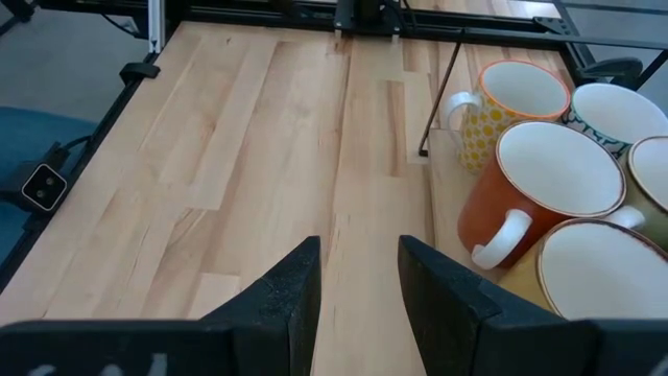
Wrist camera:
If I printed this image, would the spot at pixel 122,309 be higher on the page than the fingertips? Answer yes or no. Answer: no
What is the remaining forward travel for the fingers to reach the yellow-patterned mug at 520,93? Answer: 27.3 centimetres
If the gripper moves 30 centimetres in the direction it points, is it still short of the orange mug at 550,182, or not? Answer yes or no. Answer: no
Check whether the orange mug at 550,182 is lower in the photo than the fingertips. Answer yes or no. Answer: no
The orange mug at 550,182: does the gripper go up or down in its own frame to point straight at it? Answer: down
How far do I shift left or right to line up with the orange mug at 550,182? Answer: 15.2 centimetres to the right
